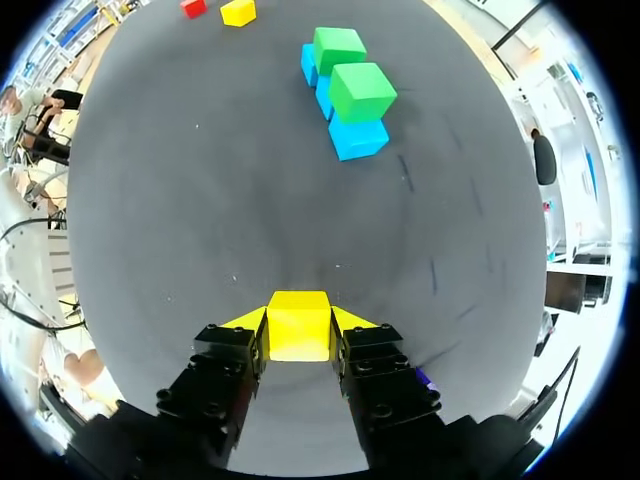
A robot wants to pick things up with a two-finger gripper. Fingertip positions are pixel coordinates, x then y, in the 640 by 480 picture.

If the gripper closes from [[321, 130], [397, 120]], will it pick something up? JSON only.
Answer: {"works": true}

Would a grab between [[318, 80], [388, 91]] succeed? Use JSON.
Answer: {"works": false, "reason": "blocked"}

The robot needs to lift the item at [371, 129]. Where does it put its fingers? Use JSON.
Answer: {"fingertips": [[321, 122], [390, 110]]}

